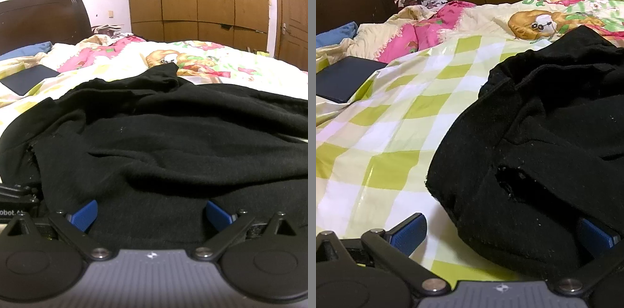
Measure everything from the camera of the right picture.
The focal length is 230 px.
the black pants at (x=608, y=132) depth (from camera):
7.0 inches
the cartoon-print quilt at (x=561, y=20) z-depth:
19.9 inches
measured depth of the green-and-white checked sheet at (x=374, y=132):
11.9 inches
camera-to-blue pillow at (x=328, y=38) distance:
21.4 inches
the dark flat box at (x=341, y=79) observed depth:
18.8 inches
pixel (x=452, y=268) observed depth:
5.6 inches
